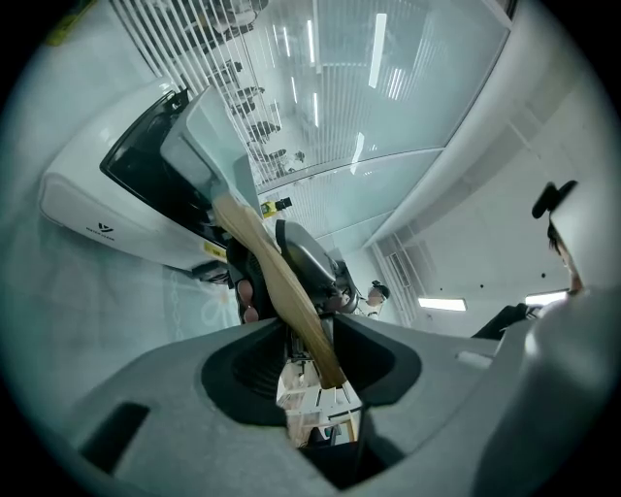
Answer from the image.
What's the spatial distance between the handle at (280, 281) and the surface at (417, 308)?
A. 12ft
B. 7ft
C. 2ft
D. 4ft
A
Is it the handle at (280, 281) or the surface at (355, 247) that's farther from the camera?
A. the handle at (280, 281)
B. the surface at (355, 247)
B
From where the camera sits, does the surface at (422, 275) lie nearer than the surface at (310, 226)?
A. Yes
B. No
B
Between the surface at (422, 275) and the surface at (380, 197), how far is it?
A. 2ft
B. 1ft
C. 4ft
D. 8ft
D
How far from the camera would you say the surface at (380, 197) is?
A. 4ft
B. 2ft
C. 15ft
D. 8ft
A
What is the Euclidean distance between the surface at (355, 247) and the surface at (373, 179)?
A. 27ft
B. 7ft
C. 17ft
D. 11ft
B
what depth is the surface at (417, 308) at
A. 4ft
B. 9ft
B
